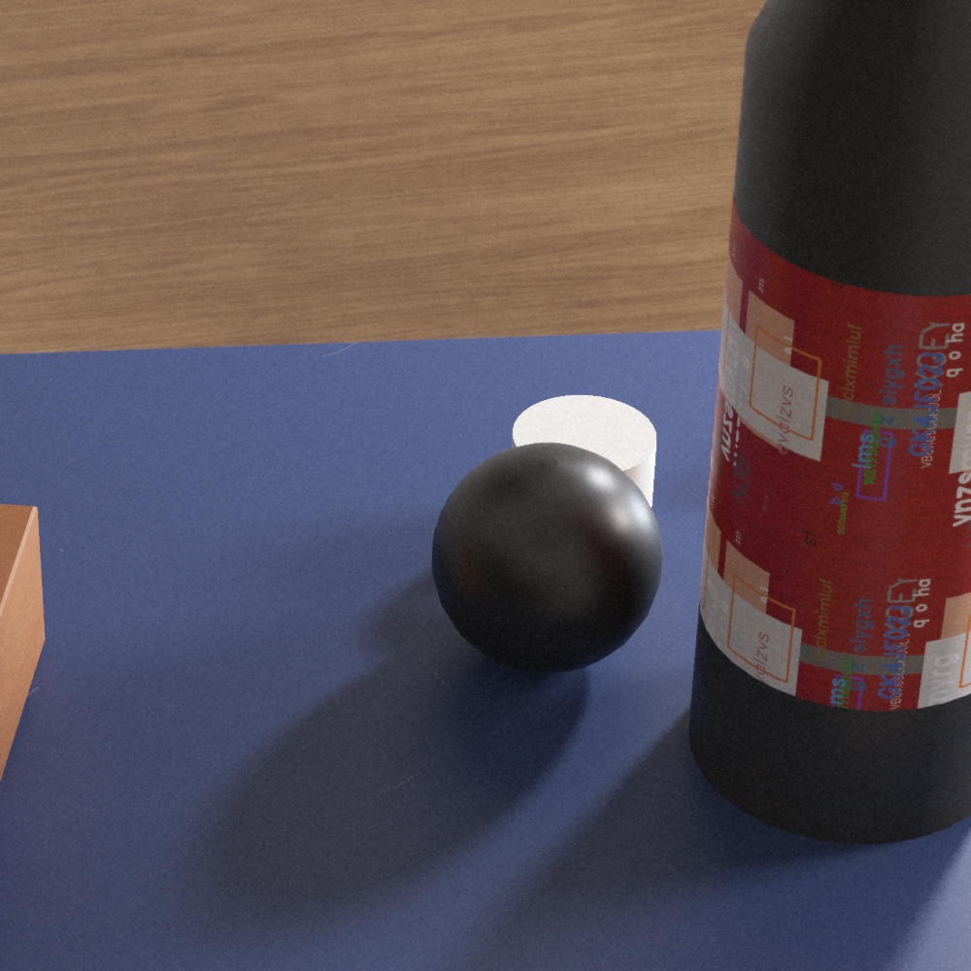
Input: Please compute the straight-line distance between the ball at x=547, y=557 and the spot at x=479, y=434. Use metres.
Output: I get 0.13 m.
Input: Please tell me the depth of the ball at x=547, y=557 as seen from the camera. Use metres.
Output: Approximately 0.79 m.
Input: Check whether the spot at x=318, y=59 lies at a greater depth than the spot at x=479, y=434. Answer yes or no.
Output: Yes
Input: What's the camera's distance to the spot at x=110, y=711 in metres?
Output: Close to 0.81 m.
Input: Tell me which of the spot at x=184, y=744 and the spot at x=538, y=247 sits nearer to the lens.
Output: The spot at x=184, y=744 is nearer.
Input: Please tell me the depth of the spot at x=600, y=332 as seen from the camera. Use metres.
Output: Somewhere near 3.61 m.
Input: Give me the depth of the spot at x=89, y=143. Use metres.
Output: That's 3.92 m.
